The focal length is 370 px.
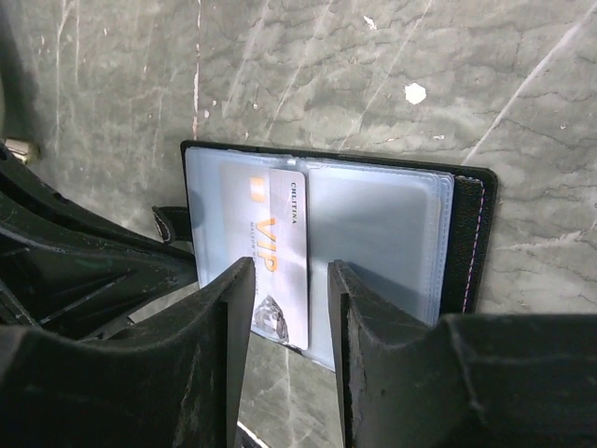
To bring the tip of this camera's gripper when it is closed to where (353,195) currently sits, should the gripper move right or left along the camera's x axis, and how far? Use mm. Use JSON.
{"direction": "right", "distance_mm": 21}

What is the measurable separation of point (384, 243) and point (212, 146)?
10.7 centimetres

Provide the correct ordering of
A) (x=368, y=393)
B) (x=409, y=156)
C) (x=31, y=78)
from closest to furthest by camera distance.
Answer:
(x=368, y=393)
(x=409, y=156)
(x=31, y=78)

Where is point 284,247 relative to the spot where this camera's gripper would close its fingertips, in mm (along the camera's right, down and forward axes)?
(-6, -5, 17)

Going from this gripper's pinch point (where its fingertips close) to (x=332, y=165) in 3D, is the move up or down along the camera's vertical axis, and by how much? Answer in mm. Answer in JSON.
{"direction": "up", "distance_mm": 39}

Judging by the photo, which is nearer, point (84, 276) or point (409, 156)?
point (409, 156)

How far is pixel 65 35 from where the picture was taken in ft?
0.859

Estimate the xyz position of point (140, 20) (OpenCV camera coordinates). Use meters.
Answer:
(-0.094, -0.114, 0.206)

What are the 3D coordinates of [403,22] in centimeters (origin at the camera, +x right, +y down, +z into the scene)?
(3.3, -6.6, 12.1)

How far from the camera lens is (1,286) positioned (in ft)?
0.514

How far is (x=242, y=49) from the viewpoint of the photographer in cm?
16.5

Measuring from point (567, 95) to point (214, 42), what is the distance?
14.8 centimetres

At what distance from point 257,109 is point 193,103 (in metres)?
0.047

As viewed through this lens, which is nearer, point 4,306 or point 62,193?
point 4,306

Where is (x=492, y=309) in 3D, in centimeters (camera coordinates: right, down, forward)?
(6.5, 3.1, 12.7)

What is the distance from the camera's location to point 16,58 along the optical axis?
0.327 m

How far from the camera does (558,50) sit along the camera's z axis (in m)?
0.099

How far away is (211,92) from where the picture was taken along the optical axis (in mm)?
185

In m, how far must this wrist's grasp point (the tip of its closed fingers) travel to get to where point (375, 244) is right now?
0.032

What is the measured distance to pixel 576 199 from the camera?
0.342 ft

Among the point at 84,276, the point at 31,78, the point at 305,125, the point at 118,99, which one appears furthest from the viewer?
the point at 31,78

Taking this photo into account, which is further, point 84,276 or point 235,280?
point 84,276

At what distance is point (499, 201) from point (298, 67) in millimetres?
92

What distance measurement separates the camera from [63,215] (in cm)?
17.9

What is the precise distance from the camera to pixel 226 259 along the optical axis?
0.640 feet

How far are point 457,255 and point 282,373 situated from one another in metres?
0.130

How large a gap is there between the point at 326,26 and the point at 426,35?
0.131 ft
